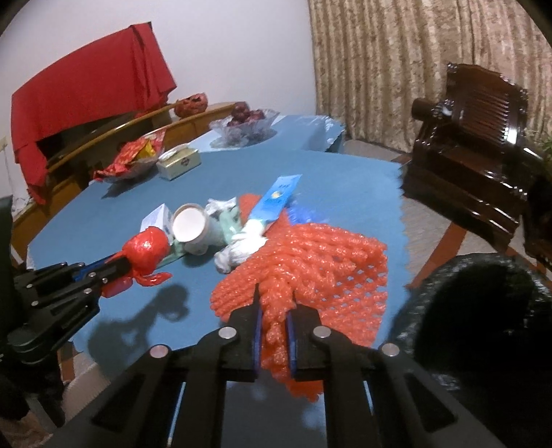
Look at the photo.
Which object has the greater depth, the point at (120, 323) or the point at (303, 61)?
The point at (303, 61)
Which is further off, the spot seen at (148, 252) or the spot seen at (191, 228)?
The spot seen at (191, 228)
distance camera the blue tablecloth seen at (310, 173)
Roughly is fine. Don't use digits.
Four hundred ninety-nine millimetres
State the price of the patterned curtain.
Can't tell from the photo
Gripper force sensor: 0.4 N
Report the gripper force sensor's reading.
The gripper force sensor reads 0.4 N.
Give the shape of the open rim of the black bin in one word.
Round
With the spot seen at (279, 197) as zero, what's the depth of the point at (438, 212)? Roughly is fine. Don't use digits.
Seven hundred sixty millimetres
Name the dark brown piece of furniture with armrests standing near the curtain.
An armchair
